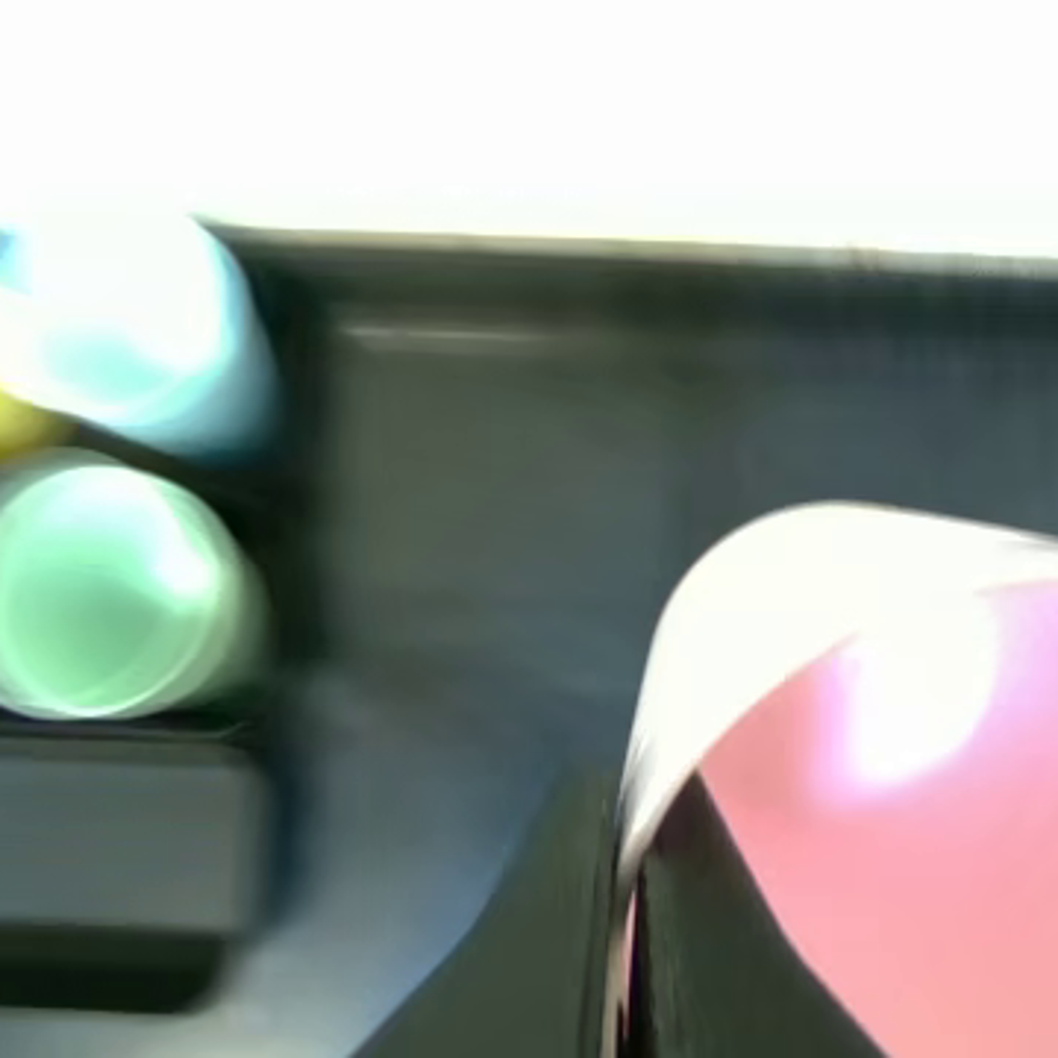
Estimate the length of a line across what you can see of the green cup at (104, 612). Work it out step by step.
Physical size ≈ 7.2 cm
Edges: (87, 717), (129, 471)
Apparent size = √((129 - 87)² + (717 - 471)²) = 250 px
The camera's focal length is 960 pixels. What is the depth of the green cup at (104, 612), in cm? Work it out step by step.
Depth = focal length × physical size / apparent size = 960 × 7.2 / 250 = 27.6 cm
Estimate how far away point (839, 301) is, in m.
0.36
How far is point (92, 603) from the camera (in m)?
0.30
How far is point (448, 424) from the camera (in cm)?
37.2
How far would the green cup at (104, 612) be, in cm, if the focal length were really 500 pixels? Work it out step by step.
Depth = focal length × physical size / apparent size = 500 × 7.2 / 250 = 14.4 cm
